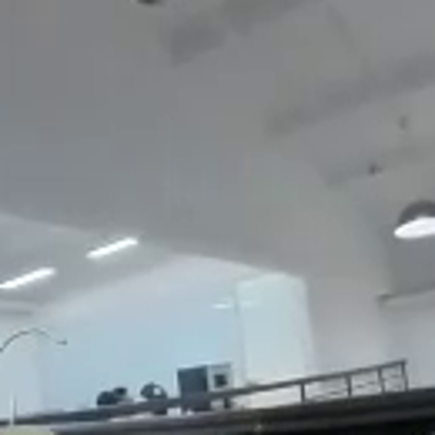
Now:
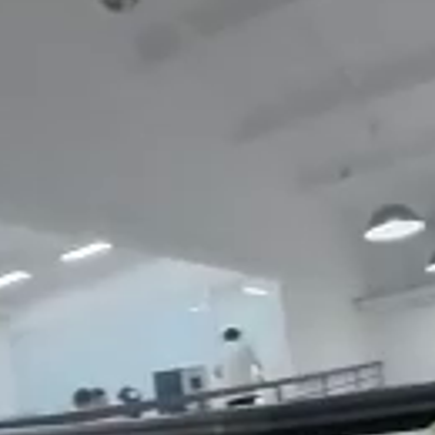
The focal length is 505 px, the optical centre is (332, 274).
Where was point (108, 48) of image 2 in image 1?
[136, 45]
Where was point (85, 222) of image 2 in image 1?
[112, 219]
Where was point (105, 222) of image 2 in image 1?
[132, 219]
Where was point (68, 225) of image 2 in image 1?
[96, 222]
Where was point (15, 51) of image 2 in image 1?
[43, 46]
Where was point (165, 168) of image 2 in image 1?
[193, 165]
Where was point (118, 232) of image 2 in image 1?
[145, 229]
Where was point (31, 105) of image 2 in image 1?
[60, 100]
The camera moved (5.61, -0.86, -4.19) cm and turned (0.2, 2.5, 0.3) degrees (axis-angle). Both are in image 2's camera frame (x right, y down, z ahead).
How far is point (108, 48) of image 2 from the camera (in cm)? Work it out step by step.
Same point in image 1: (136, 45)
Lens distortion: too large to triangulate
Depth by eye ≈ 356.1 cm
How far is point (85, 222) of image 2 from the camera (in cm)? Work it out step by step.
Same point in image 1: (112, 219)
Lens distortion: too large to triangulate
Depth by eye ≈ 325.7 cm
